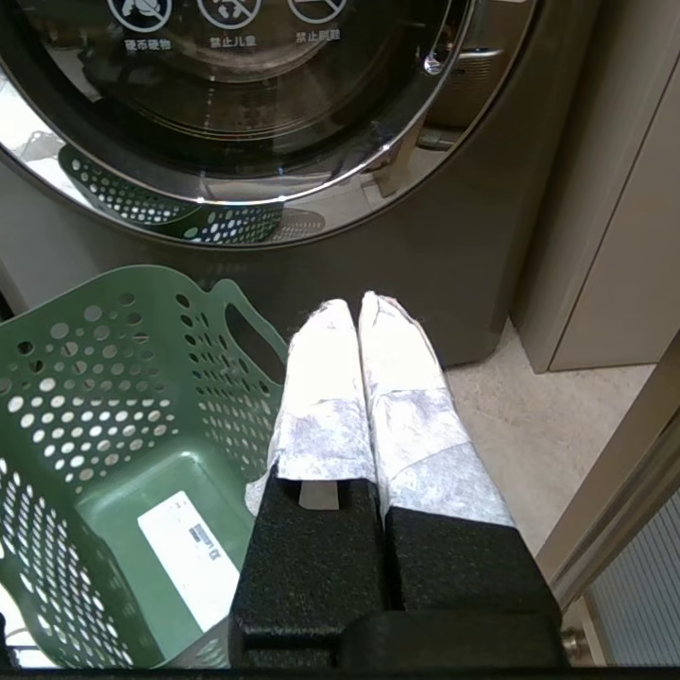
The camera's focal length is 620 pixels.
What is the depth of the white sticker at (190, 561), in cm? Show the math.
True size ≈ 6.8 cm
Edges: (169, 575), (219, 544)
Size in the image = √((219 - 169)² + (575 - 544)²) = 59 px
Depth = focal length · true size / size in the image = 620 · 6.8 / 59 = 71.5 cm
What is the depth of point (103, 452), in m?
0.763
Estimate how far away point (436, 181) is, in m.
0.626
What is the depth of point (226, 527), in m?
0.752
